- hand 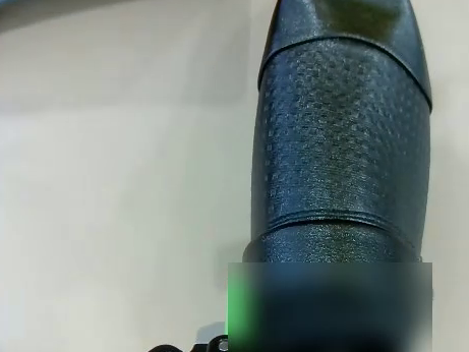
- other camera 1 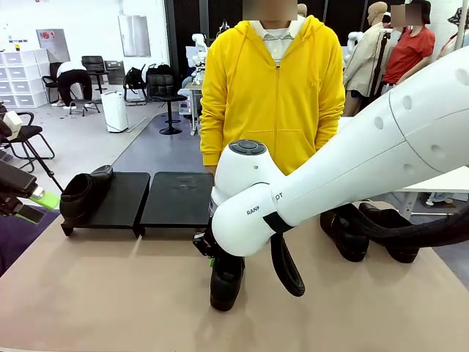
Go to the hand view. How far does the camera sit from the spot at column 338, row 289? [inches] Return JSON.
{"result_in": 3.8}
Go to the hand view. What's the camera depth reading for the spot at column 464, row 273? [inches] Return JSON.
{"result_in": 7.2}
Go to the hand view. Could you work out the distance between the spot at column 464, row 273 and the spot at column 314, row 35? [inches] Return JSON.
{"result_in": 6.4}
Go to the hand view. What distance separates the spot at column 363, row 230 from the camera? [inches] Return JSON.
{"result_in": 4.1}
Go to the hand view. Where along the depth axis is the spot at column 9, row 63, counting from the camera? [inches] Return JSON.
{"result_in": 9.6}
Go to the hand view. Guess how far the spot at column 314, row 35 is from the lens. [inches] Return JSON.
{"result_in": 5.0}
